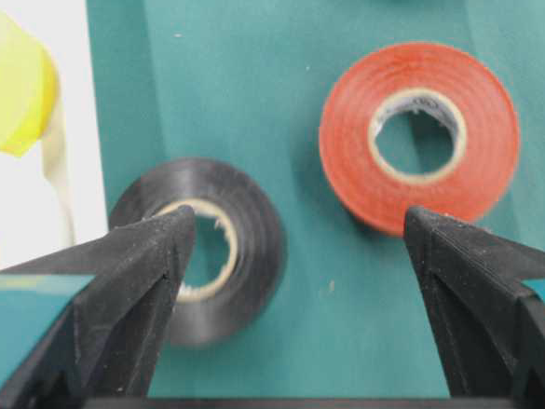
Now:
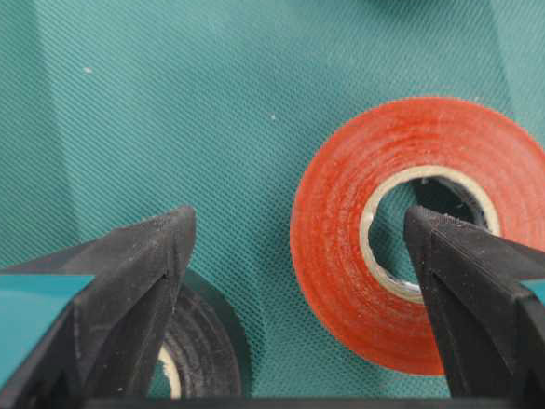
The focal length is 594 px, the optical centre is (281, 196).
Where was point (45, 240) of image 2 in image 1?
[139, 153]
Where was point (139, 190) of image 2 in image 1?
[209, 118]
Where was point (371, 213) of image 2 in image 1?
[376, 122]
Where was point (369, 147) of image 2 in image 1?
[375, 76]
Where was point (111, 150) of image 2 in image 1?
[190, 90]
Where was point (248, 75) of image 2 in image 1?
[290, 39]
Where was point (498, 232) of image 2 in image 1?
[465, 133]
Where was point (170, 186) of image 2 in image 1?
[232, 115]
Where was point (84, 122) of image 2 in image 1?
[172, 71]
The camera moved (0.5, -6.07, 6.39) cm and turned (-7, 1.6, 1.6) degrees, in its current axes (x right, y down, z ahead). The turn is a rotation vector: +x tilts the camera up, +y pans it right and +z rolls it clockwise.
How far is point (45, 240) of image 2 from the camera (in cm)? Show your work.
Match in image 1: (139, 153)
Lens distortion: small
Corrected for the turn = (139, 153) rotated by (7, -1.6, -1.6) degrees = (117, 83)
Disparity in y = 83 - 240 = -157 px
Pixels from centre = 83 - 196 = -113 px
Depth = (focal length × move down - pixels from centre × move ahead) / disparity = (594 × (-6.07) - (-113) × 6.39) / (-157) = (-3605.58 - (-722.07)) / (-157) = -2883.51 / (-157) = 18.4 cm
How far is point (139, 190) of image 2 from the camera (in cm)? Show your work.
Match in image 1: (209, 118)
Lens distortion: small
Corrected for the turn = (209, 118) rotated by (7, -1.6, -1.6) degrees = (187, 44)
Disparity in y = 44 - 190 = -146 px
Pixels from centre = 44 - 196 = -152 px
Depth = (focal length × move down - pixels from centre × move ahead) / disparity = (594 × (-6.07) - (-152) × 6.39) / (-146) = (-3605.58 - (-971.28)) / (-146) = -2634.3 / (-146) = 18.0 cm
